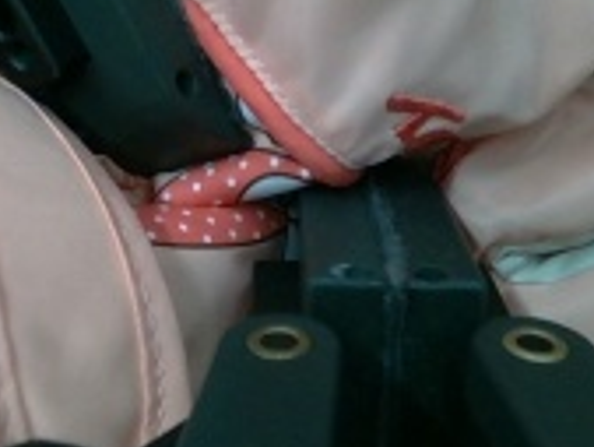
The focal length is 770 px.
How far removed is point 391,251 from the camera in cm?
7.9

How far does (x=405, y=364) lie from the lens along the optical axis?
0.07 m

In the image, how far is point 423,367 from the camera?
2.94 inches

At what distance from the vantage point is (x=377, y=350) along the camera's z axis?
0.07m

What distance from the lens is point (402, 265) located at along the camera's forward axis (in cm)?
7.6

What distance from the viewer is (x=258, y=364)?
65 millimetres

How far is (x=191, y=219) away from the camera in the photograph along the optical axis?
4.33 inches

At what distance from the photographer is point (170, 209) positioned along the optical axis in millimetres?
110

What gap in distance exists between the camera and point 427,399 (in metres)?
0.08
